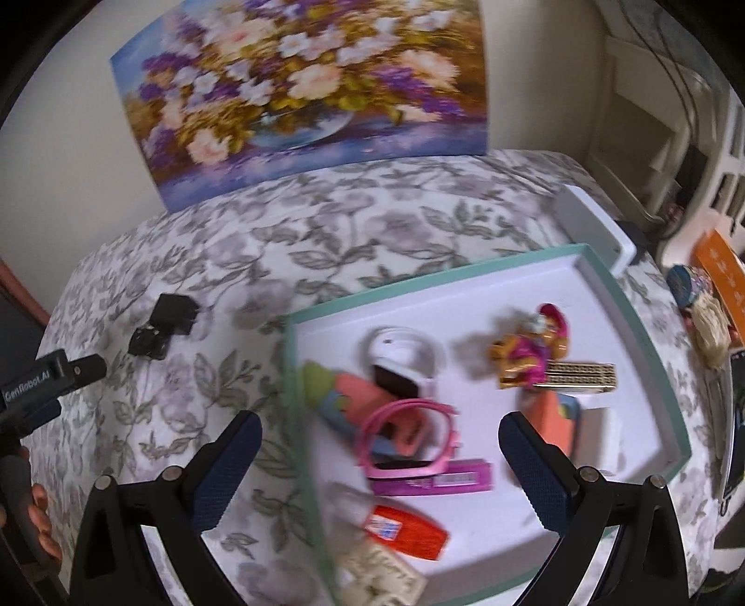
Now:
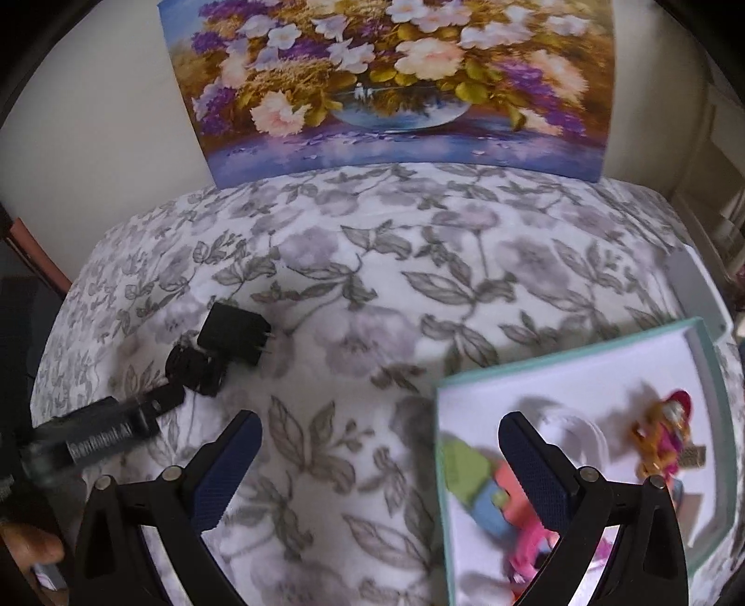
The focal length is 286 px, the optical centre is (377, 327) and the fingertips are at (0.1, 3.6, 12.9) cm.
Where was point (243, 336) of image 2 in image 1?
[180, 314]
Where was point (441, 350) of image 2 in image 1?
[310, 302]
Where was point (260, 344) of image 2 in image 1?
[191, 318]
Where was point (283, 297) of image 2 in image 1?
[208, 284]
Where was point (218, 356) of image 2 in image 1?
[162, 330]
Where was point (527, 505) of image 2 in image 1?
[365, 409]
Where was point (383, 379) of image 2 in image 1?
[268, 328]
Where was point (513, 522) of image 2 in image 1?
[353, 421]
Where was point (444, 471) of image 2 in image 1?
[298, 385]
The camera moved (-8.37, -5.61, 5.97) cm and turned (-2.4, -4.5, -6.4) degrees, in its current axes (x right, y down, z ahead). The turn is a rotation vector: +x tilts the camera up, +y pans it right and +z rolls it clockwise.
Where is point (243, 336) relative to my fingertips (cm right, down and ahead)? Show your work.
In image 1: (180, 314)
Lens distortion: too large to triangulate
Depth by eye ≈ 20.2 cm
Right of the camera ≈ -10.3 cm
Down from the camera ≈ 0.6 cm
Offset = (right, down, depth) - fingertips = (-10.3, 0.6, 20.2) - (0.1, 3.6, 12.9) = (-10.4, -3.0, 7.3) cm
Between the fingers? no
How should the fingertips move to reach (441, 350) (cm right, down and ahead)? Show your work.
In image 1: (310, 302)
Lens distortion: small
Corrected for the turn = (310, 302) rotated by (2.4, 4.5, 6.4) degrees = (337, 284)
Shift in x = 337 - 441 = -104 px
Pixels from centre = 337 - 377 = -40 px
Depth = (focal length * move right - pixels from centre * move ahead) / shift = (286 * (-8.37) - (-40) * 5.97) / (-104) = (-2393.82 - (-238.8)) / (-104) = -2155.02 / (-104) = 20.7 cm
Right of the camera = (x - centre x) * depth / focal length = (441 - 377) * 20.7 / 286 = 4.6 cm
Down from the camera = (y - centre y) * depth / focal length = (350 - 327) * 20.7 / 286 = 1.7 cm
Offset = (right, down, depth) - fingertips = (4.6, 1.7, 20.7) - (0.1, 3.6, 12.9) = (4.5, -1.9, 7.8) cm
Between the fingers? no
